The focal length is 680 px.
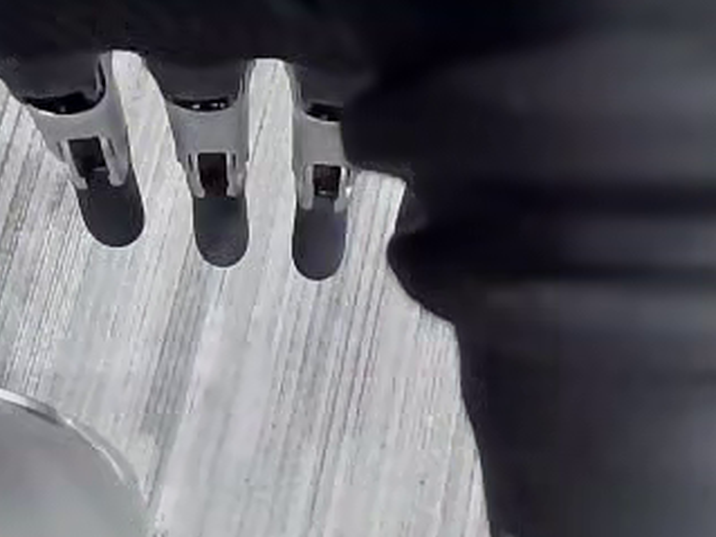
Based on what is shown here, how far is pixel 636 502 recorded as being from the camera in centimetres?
6.4

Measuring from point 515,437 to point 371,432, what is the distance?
630 mm

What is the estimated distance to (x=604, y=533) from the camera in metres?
0.065

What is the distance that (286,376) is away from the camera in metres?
0.643

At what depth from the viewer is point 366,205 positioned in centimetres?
69.7

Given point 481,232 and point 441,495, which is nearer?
point 481,232

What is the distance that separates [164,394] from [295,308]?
0.489 ft

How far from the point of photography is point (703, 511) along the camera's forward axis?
6.2 cm

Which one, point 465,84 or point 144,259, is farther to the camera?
point 144,259

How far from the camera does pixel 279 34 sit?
76 millimetres

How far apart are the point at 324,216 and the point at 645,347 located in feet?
0.380

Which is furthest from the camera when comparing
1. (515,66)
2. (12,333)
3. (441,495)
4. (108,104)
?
(441,495)

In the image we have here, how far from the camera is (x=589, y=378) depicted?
0.063 metres

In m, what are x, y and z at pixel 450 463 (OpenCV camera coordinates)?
(0.097, 0.211, 0.720)

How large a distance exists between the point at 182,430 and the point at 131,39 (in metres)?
0.555

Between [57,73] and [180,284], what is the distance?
0.528 meters

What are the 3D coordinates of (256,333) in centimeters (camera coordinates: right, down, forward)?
(-9.6, 6.4, 63.4)

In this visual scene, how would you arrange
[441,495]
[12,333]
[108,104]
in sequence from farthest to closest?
[441,495], [12,333], [108,104]

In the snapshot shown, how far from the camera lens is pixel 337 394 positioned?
0.666 meters

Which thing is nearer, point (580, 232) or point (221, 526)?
point (580, 232)

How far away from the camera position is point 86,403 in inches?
21.90

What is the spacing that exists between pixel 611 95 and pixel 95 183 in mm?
116

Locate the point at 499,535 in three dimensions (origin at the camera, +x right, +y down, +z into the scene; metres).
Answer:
(0.016, 0.030, 0.075)
